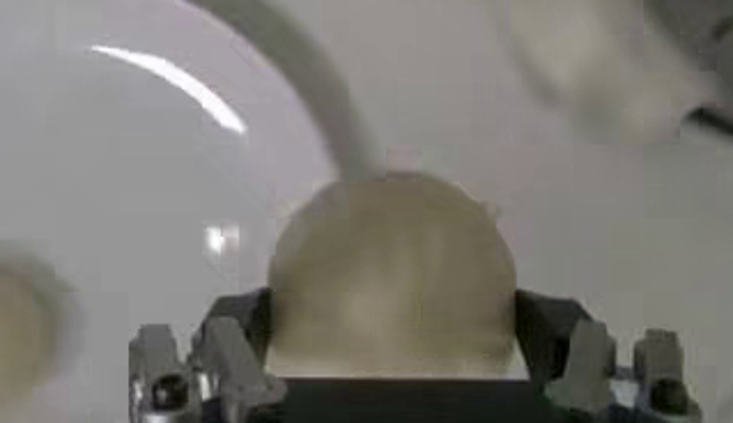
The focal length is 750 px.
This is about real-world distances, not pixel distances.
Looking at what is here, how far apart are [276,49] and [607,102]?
7.74 inches

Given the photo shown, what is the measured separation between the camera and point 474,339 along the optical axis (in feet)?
0.704

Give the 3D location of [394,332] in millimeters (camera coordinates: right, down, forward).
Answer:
(7, 32, 211)

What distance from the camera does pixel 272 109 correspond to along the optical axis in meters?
0.420

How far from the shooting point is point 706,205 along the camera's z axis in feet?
1.630

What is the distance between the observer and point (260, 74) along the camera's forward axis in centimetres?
41.1

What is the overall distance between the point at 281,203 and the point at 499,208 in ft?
0.453

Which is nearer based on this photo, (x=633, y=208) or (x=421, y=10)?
(x=421, y=10)

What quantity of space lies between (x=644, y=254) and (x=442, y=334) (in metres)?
0.331

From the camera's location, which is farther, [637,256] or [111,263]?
[637,256]

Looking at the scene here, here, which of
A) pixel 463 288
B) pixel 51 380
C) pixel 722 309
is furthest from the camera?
pixel 722 309

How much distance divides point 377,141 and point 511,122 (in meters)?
0.084

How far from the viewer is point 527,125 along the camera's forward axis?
465 mm

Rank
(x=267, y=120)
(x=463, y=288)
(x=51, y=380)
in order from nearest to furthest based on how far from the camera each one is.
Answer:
(x=463, y=288), (x=267, y=120), (x=51, y=380)

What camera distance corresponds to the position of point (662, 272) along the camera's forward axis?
0.506 metres

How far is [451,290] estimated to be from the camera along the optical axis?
0.695 ft

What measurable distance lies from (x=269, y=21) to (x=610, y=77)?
0.665 feet

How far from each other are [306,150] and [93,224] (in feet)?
0.441

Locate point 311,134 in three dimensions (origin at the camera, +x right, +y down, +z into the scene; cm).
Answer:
(-3.1, -4.4, 42.4)

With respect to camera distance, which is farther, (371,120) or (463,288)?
(371,120)

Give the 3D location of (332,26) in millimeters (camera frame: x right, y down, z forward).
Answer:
(-20, -109, 433)

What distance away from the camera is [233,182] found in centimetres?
44.2

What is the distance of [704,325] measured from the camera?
521 mm
